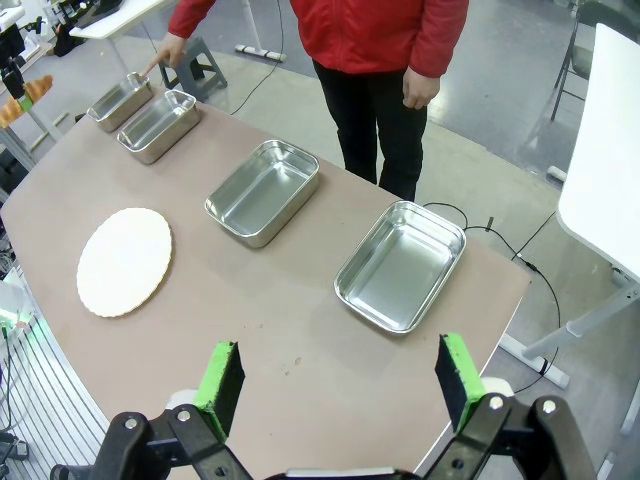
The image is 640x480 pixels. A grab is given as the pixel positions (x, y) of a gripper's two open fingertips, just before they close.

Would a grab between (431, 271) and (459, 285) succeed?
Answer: Yes

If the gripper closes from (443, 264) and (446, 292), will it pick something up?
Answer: No

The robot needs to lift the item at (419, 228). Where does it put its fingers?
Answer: [[351, 240], [382, 255]]

